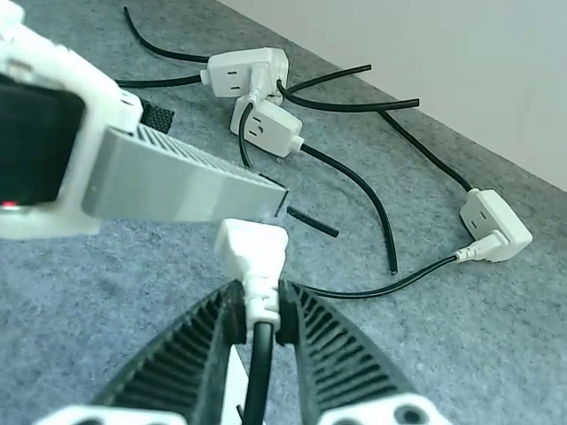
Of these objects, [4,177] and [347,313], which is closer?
[4,177]

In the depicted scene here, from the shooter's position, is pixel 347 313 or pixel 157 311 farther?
pixel 347 313

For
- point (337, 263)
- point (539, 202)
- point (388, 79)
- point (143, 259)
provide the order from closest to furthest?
point (143, 259) → point (337, 263) → point (539, 202) → point (388, 79)

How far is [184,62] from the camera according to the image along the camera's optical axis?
35.5cm

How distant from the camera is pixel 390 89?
1.387 ft

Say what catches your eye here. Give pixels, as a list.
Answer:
- plug (253, 250)

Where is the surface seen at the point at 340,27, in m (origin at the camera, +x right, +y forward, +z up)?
(0.048, 0.411, 0.190)

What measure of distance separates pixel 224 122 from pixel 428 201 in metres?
0.174

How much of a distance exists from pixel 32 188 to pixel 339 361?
0.077m

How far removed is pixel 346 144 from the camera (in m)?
0.342

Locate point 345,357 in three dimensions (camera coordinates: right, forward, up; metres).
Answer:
(0.012, 0.091, -0.033)

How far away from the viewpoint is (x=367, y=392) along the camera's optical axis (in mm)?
81

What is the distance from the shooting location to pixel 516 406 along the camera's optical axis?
0.718 feet

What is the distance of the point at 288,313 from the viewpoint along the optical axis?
112 millimetres

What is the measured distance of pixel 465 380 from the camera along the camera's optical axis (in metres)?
0.220

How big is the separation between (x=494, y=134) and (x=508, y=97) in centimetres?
3.7

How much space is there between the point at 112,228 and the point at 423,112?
0.328 metres

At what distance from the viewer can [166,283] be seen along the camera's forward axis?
20.7cm
